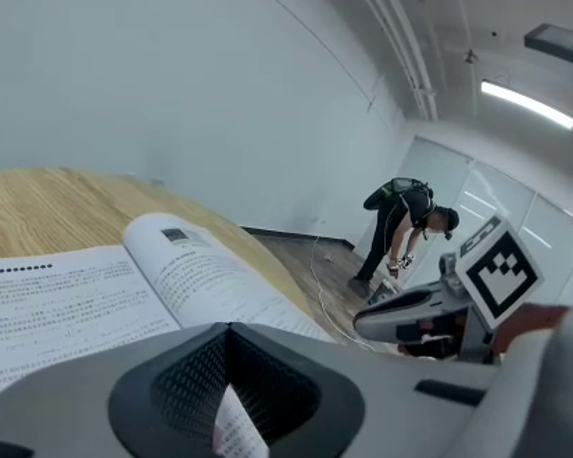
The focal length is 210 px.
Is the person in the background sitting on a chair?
No, the person is standing and bending forward.
Quick one: depth of the open book at (61,306)?
Roughly 0.3 feet from the viewpoint.
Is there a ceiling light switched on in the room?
Yes, a long ceiling light is glowing at the upper right.
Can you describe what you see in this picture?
An open book lies on a round wooden table in front of a gripper, while a person in dark clothes and a cap bends over in the background of a plain room with white walls.
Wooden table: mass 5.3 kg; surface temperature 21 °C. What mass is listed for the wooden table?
The wooden table's listed mass is 5.3 kg.
From where this photo was taken, how far away is the surface at (286,257)?
Its depth is about 7.6 feet.
